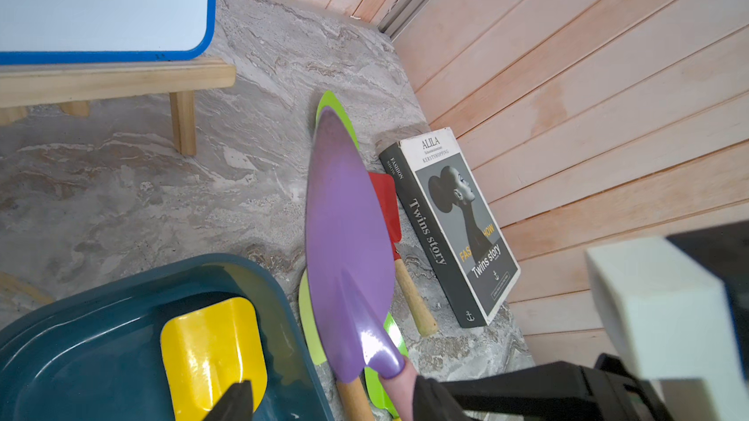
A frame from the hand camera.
Left/right offset of the red shovel at x=383, y=182 with respect to the end effector? Tell me briefly.
Answer: 0.069 m to the right, roughly.
Does the TCP fall short of the storage box at x=471, y=259 after 0.1 m along its heading? Return a boolean.
Answer: True
The storage box at x=471, y=259 is on the left or the right of the end effector? Tell me briefly.
Answer: Right, that's it.
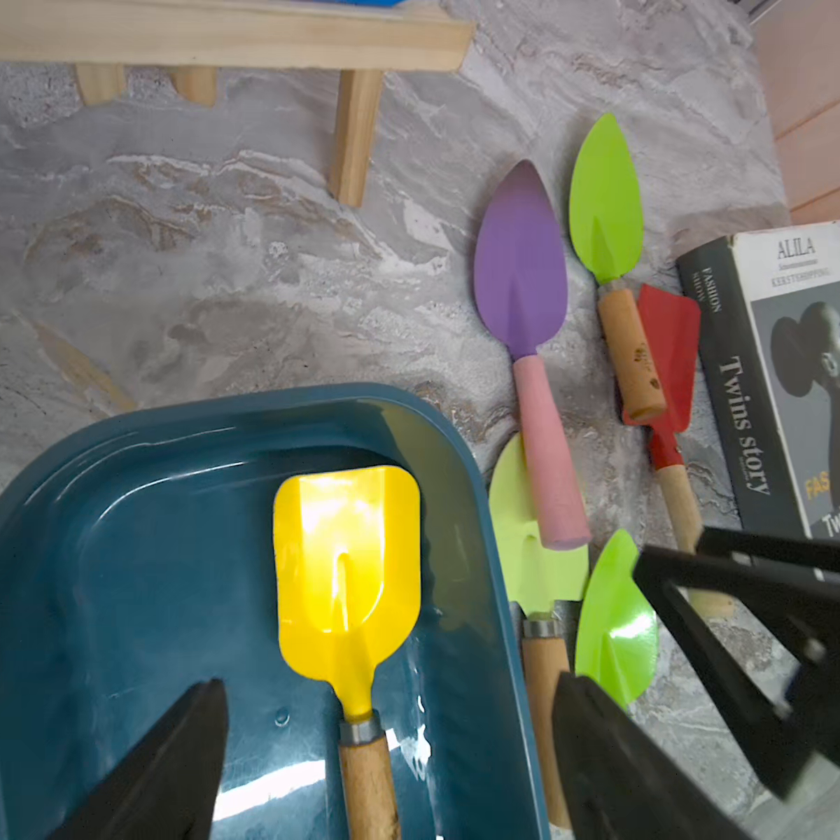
Left/right offset of the storage box at x=773, y=284 with respect to the end effector? Tell me briefly.
Answer: 0.286 m to the right, roughly.
Does the TCP fall short of the storage box at x=773, y=284 after 0.2 m along its heading? Return a boolean.
Answer: True
The blade at x=521, y=257 is on the left or the right of the end effector? Tell me briefly.
Answer: Right, that's it.
